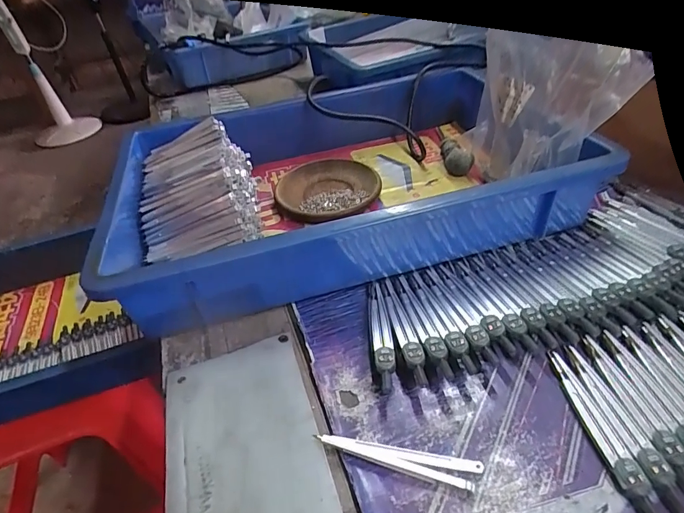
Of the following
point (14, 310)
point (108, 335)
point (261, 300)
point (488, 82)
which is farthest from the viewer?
point (14, 310)

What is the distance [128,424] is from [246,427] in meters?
0.384

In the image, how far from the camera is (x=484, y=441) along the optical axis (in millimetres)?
260

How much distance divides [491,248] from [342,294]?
0.461ft

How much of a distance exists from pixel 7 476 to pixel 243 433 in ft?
3.177

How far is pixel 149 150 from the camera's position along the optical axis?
485 millimetres

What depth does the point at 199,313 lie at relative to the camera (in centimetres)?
33.4

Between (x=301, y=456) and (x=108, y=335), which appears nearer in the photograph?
(x=301, y=456)

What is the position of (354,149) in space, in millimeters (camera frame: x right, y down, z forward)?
(16, -140, 561)

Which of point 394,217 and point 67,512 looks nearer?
point 394,217

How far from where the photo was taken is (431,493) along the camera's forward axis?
242mm

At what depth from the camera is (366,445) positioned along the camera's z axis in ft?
0.857

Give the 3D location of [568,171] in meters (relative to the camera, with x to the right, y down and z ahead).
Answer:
(0.178, -0.067, 0.338)

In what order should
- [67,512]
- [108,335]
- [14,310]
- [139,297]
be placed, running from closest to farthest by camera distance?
[139,297] → [108,335] → [14,310] → [67,512]

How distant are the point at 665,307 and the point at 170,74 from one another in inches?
34.61

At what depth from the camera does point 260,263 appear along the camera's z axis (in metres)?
0.311

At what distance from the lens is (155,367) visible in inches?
19.66

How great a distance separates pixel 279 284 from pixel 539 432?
0.205 meters

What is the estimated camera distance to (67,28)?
2.020 m

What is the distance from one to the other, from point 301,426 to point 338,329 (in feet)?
0.285

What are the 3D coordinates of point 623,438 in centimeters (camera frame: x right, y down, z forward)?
(16.4, 10.6, 25.0)

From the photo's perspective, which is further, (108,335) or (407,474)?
(108,335)

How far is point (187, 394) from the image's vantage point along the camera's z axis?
29.5 centimetres
